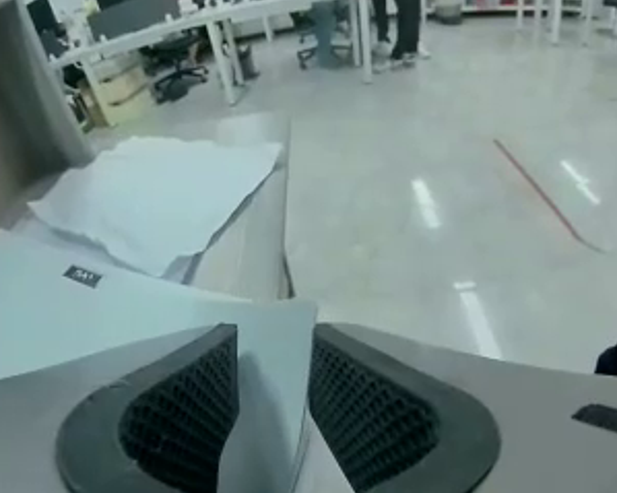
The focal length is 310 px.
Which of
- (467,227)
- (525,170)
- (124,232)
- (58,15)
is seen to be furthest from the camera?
(58,15)

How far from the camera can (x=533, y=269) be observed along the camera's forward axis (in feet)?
3.494

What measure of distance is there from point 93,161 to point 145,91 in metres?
2.834

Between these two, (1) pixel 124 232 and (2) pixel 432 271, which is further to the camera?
(2) pixel 432 271

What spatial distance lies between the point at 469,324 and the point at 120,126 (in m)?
2.964

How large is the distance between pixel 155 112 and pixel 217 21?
110.4 cm

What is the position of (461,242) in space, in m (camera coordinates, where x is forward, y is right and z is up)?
(1.196, 0.597, 0.000)

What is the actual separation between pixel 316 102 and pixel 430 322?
1.784m

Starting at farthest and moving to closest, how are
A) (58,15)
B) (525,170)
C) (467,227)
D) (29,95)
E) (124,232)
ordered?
(58,15)
(525,170)
(467,227)
(29,95)
(124,232)

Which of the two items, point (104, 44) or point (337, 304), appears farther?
point (104, 44)

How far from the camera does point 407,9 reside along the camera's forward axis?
208.2 centimetres

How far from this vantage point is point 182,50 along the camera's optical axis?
2836mm

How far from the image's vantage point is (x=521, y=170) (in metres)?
1.407

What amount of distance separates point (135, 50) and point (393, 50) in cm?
251.0

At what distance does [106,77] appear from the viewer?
2.114 metres

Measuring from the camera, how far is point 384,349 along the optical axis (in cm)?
9.8

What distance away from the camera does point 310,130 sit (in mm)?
1896

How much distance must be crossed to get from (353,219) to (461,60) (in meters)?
2.266

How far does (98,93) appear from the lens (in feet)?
7.045

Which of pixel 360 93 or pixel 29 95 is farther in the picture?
pixel 360 93

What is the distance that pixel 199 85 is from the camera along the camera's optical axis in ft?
9.385

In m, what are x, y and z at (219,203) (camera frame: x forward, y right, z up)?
(0.293, -0.086, 0.041)

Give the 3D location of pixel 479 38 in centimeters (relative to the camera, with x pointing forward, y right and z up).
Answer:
(285.6, 204.5, 223.8)
